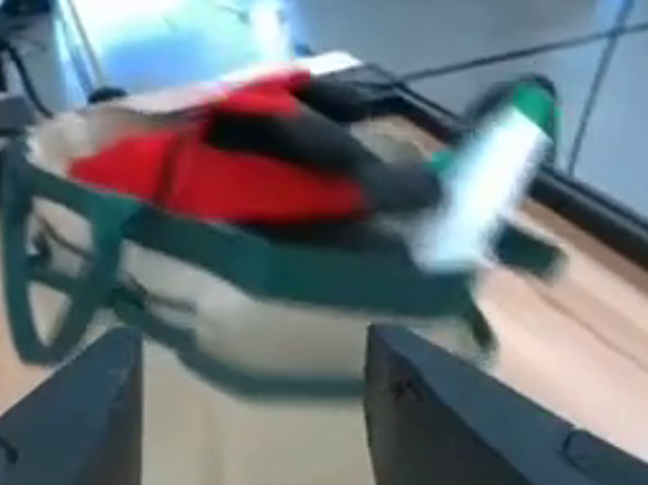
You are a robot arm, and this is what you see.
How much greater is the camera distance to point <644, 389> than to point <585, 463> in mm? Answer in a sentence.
Behind point <585, 463>, at a greater camera distance, sits point <644, 389>, by 359 millimeters.

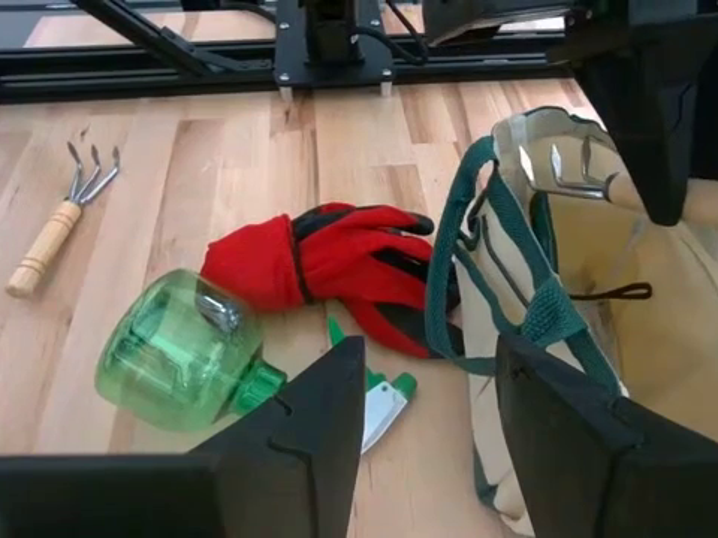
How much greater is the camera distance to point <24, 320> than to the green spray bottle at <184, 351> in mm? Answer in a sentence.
Behind the green spray bottle at <184, 351>, at a greater camera distance, sits point <24, 320>, by 93 millimeters.

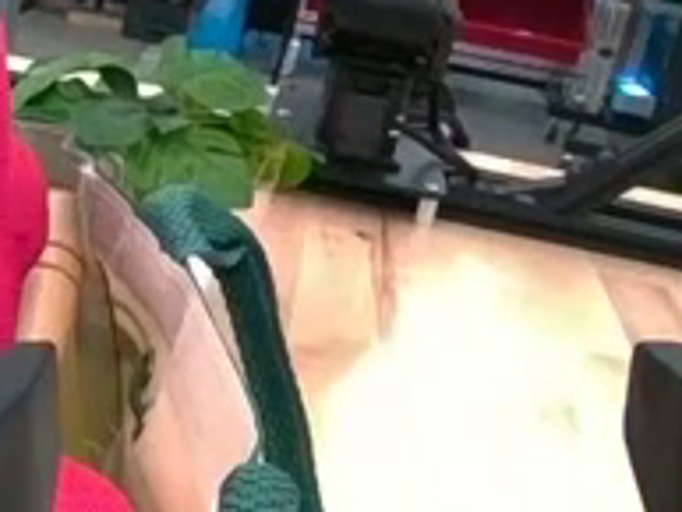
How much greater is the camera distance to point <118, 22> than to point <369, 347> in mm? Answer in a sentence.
Behind point <369, 347>, at a greater camera distance, sits point <118, 22>, by 2293 millimeters.

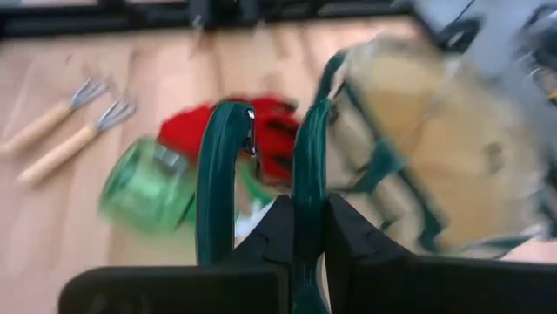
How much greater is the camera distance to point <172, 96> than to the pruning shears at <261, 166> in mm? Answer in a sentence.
Behind the pruning shears at <261, 166>, at a greater camera distance, sits point <172, 96>, by 76 millimeters.

